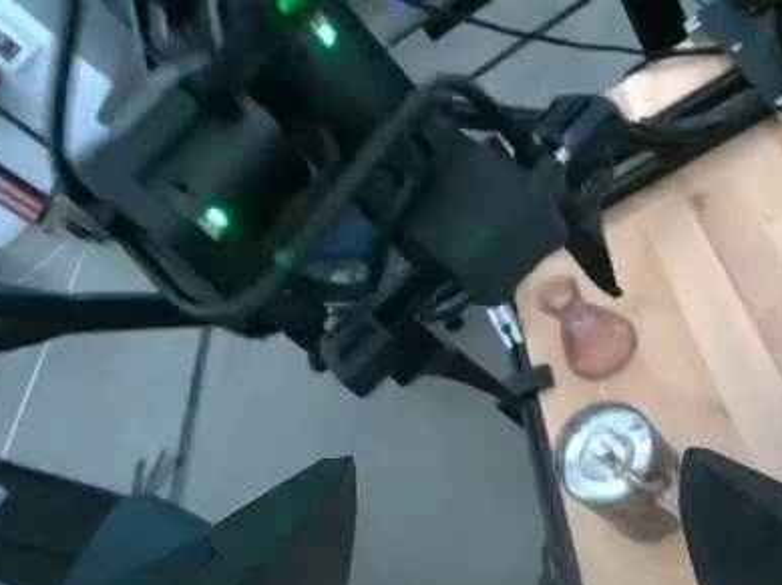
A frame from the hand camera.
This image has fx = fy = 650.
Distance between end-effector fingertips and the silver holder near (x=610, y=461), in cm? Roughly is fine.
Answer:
35 centimetres.
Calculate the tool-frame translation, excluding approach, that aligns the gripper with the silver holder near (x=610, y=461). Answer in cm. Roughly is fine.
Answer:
Right 9 centimetres, down 16 centimetres.
